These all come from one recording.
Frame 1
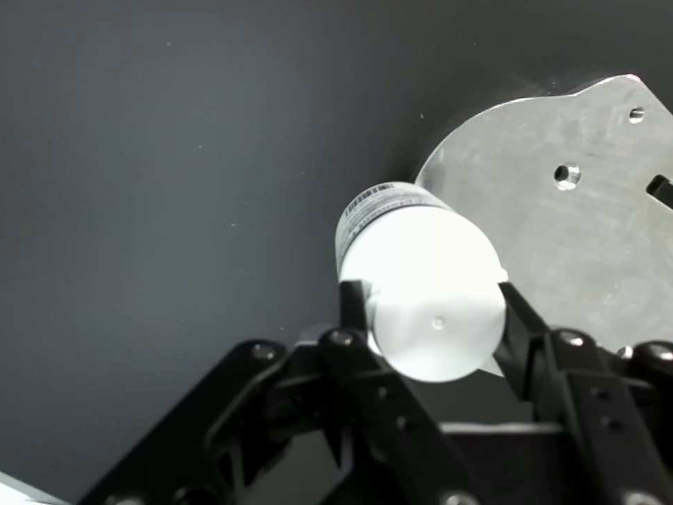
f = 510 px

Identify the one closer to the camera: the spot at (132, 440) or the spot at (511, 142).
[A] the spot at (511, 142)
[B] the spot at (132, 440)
A
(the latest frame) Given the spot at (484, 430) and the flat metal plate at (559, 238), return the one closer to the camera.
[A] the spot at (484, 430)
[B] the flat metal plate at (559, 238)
A
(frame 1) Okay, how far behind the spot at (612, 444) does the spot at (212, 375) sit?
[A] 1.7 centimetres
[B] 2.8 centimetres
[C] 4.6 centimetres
B
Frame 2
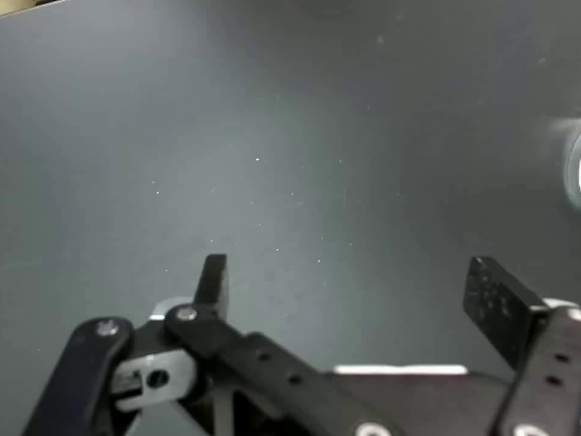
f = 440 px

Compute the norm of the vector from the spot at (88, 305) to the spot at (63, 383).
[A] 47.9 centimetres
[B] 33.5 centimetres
A
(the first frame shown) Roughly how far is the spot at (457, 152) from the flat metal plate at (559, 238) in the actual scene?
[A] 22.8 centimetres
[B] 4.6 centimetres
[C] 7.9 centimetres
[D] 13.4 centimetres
C
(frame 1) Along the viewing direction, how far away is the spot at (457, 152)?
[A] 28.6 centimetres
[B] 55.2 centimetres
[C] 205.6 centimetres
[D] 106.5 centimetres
A
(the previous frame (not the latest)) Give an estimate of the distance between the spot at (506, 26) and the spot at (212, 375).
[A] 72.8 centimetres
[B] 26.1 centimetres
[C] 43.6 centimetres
B
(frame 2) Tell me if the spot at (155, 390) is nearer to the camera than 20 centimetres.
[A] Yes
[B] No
A
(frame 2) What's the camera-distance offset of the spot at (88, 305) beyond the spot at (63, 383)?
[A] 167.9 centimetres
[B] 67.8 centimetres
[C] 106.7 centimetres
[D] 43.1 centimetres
D
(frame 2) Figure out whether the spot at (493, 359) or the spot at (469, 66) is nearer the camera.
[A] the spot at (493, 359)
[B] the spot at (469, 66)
B
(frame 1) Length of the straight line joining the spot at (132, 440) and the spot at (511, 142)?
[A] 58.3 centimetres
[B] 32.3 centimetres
B
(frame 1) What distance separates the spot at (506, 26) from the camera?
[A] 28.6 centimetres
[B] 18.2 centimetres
A
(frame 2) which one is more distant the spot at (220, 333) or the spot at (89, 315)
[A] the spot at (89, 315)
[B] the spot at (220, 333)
A
